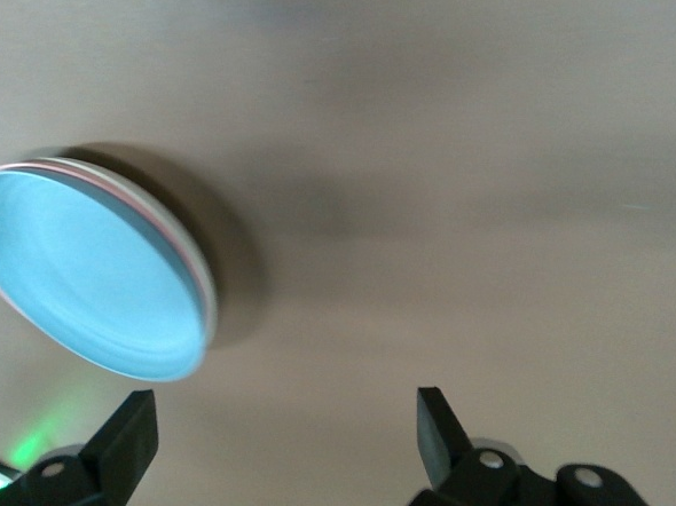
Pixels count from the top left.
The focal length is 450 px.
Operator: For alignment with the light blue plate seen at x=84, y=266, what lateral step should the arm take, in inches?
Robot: left by 6.8
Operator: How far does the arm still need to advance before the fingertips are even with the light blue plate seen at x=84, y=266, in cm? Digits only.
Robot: 18.9
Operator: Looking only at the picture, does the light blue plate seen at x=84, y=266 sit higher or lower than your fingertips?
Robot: higher
